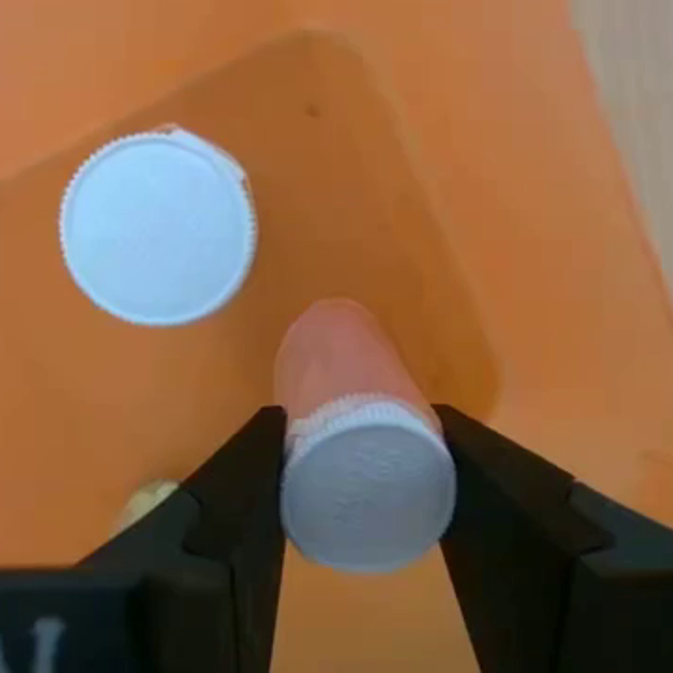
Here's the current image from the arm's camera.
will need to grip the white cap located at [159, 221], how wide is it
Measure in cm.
Roughly 2.6cm.
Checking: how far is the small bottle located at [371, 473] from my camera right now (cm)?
Roughly 8.6cm.
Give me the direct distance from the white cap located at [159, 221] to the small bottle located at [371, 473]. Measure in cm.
The distance is about 4.6cm.
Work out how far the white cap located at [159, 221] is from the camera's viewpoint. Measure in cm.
8.4cm.
